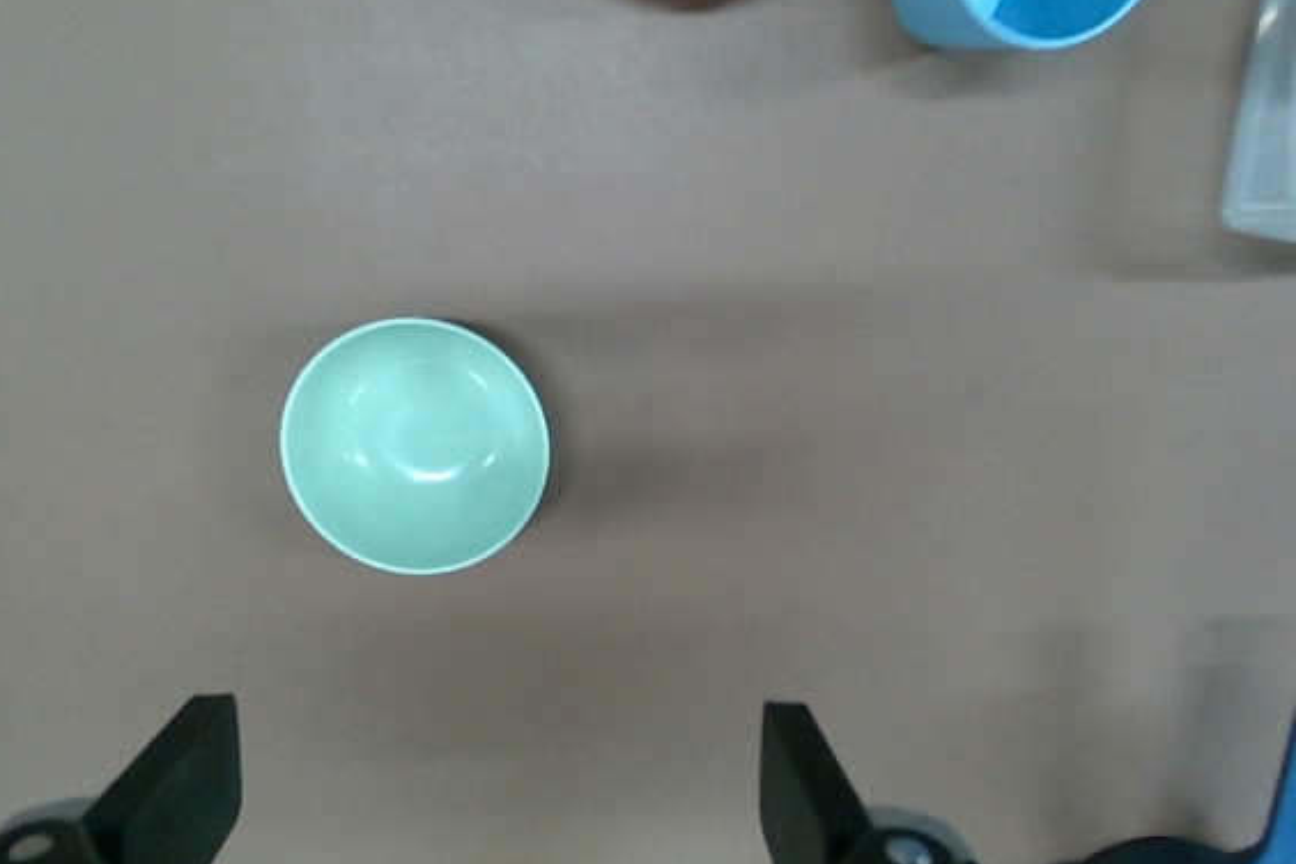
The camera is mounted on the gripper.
Question: width of the green bowl at (414, 440)? In cm, please.
Answer: Around 14 cm.

Question: Checking: how far is the green bowl at (414, 440) from my camera right now? In cm, please.
Answer: Around 49 cm.

